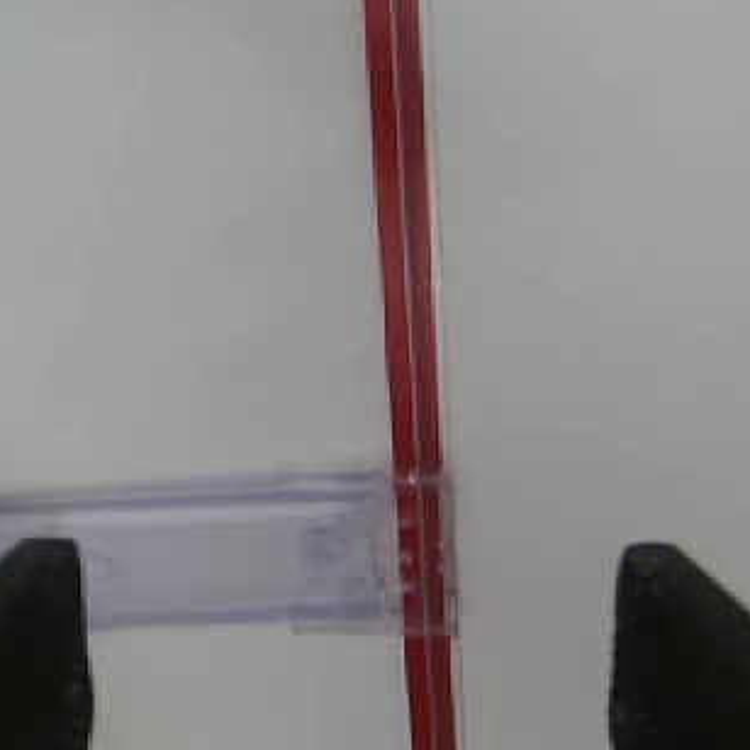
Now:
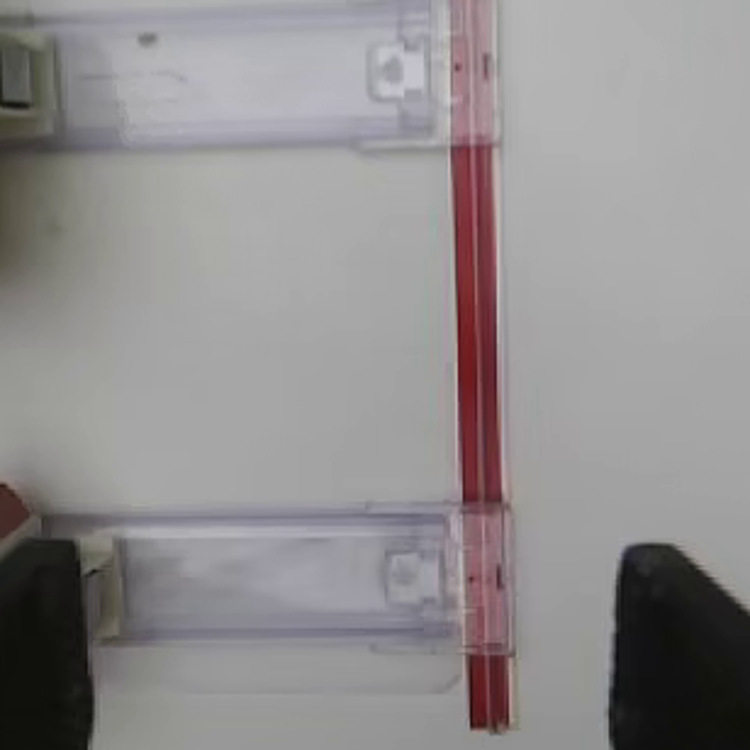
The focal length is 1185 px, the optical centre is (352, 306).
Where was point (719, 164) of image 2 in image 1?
hidden
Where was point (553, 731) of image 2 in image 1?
out of view
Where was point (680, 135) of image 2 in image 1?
hidden
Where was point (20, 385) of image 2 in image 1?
out of view
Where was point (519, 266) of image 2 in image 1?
[478, 731]
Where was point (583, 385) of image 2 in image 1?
out of view
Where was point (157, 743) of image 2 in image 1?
out of view
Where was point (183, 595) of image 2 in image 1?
out of view
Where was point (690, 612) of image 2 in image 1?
on the gripper
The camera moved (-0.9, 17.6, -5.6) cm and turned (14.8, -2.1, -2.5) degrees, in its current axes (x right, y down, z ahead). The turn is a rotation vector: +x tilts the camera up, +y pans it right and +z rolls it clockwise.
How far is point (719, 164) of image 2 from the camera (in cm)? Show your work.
Same point in image 1: hidden, so can't triangulate
Depth by eye ≈ 29.0 cm
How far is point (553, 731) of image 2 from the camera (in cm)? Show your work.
Same point in image 1: out of view, so can't triangulate
Depth by eye ≈ 30.3 cm
